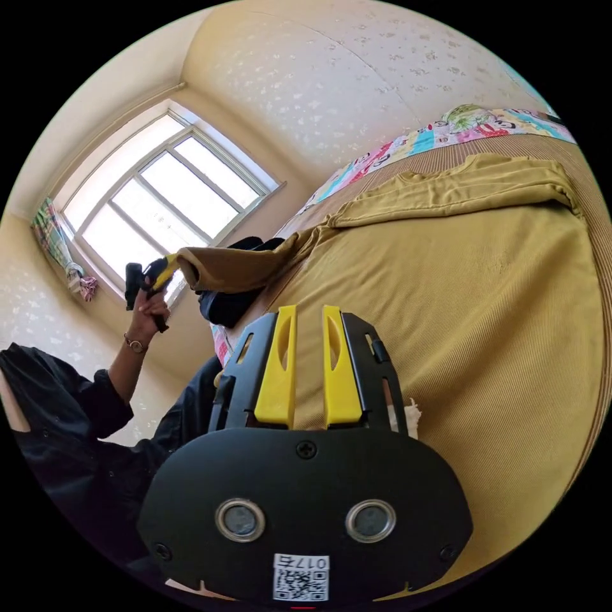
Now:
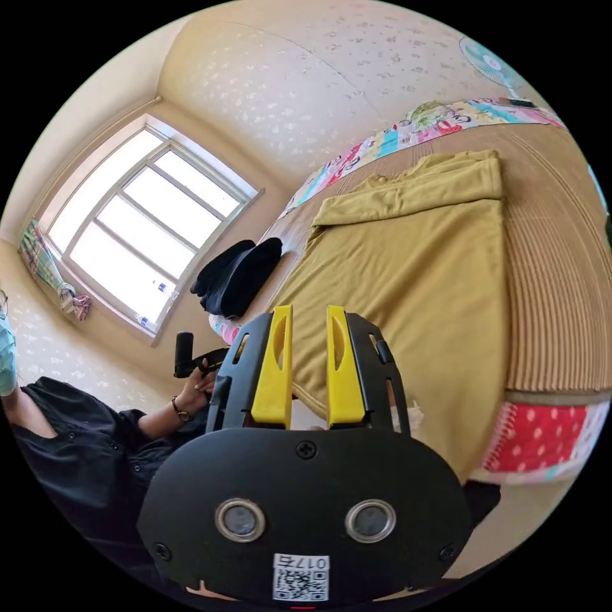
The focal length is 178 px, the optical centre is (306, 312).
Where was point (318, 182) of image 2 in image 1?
[342, 179]
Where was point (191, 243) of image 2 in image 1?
[205, 233]
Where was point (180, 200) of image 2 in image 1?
[197, 188]
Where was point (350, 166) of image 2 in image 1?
[379, 163]
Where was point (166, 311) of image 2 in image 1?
[173, 300]
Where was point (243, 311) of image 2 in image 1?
[241, 317]
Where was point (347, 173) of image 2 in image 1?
[374, 169]
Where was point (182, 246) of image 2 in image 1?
[195, 235]
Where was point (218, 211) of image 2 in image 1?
[236, 202]
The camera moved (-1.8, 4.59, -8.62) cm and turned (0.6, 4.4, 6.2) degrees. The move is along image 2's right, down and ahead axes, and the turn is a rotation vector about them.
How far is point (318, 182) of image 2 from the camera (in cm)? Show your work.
Match in image 1: (342, 179)
Lens distortion: too large to triangulate
Depth by eye ≈ 98.1 cm
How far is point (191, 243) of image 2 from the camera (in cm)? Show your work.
Match in image 1: (205, 233)
Lens distortion: too large to triangulate
Depth by eye ≈ 135.1 cm
